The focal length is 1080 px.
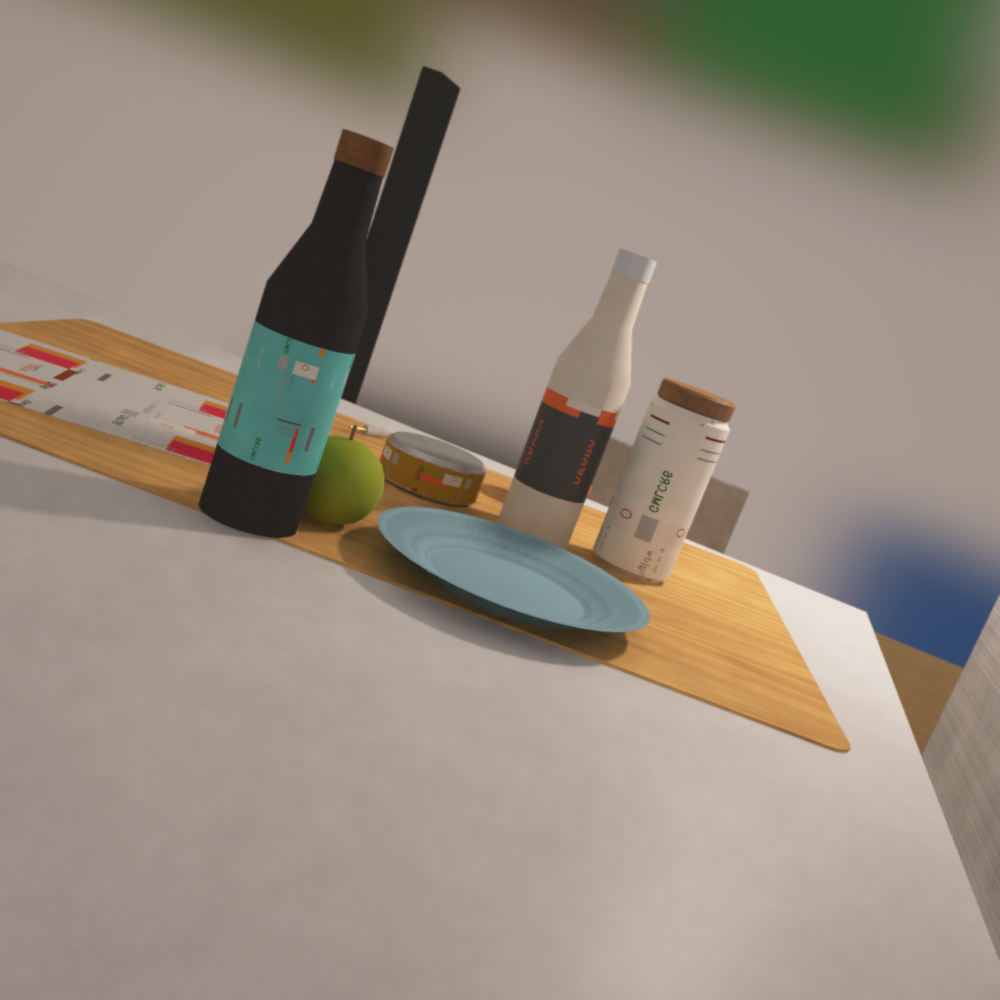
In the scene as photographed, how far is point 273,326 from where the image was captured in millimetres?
601

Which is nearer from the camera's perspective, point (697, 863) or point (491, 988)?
point (491, 988)

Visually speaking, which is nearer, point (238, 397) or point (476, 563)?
point (238, 397)

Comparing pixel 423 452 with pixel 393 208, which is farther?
pixel 393 208

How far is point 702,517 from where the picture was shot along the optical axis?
4.082 metres

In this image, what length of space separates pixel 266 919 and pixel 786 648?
566mm

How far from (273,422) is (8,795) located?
31.3 centimetres

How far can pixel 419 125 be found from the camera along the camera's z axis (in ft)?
12.157

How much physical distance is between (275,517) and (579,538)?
0.344 metres

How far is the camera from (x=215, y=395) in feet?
3.082

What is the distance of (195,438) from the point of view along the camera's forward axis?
0.780 meters

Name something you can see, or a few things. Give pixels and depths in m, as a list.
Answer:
- bottle (298, 355): 0.600 m
- can (432, 469): 0.836 m

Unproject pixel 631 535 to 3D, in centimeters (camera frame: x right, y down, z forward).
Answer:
(10.1, 2.7, 83.0)

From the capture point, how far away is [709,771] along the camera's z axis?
534 millimetres

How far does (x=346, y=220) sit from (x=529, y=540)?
0.275 metres

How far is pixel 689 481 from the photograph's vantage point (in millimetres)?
820

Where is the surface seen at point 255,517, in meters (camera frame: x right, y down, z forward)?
(-0.141, 0.010, 0.622)

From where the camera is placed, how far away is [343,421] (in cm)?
102.8
